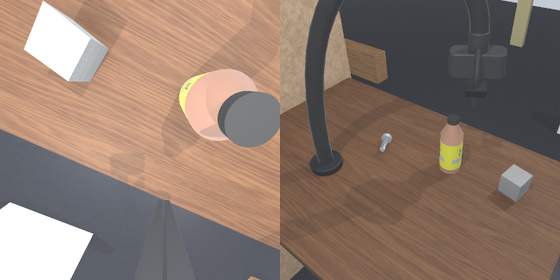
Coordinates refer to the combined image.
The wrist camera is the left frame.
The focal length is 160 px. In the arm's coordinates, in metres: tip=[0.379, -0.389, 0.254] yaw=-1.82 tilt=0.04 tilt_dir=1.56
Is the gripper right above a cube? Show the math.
Cube: at (64, 45)
Spot straight below the gripper: (167, 127)
Error right in the picture ≈ -0.114 m
Error up in the picture ≈ 0.109 m
Picture right, in the arm's axes = (cos(yaw), sin(yaw)) = (cos(-1.82), sin(-1.82)) = (-0.247, -0.969)
Picture up, in the arm's axes = (-sin(yaw), cos(yaw)) = (0.969, -0.247)
Move = error right × picture right + error up × picture up = -0.114 × (-0.247, -0.969) + 0.109 × (0.969, -0.247) = (0.134, 0.084) m
Target = tip + move = (0.379, -0.389) + (0.134, 0.084) = (0.513, -0.305) m
Distance to move = √(0.134² + 0.084²) = 0.158 m
Lined up (within 0.02 m)? 0.158 ≥ 0.02, so no
